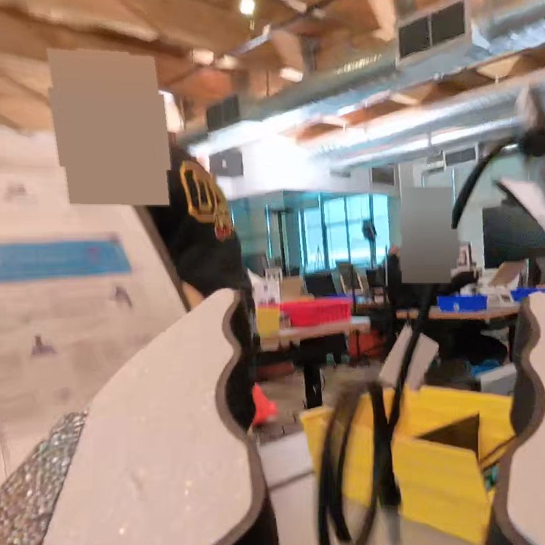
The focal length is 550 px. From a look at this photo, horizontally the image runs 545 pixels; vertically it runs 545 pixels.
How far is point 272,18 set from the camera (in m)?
5.39

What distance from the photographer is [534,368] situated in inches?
3.54

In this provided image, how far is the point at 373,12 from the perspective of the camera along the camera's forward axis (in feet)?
16.07

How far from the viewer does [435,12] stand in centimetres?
411.5

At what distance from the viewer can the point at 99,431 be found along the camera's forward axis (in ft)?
0.29

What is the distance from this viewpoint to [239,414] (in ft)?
0.32

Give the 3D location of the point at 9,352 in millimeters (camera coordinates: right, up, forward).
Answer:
(-240, -85, 590)

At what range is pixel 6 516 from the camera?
0.08m

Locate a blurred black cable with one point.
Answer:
[348,475]

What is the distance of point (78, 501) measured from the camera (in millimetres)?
77
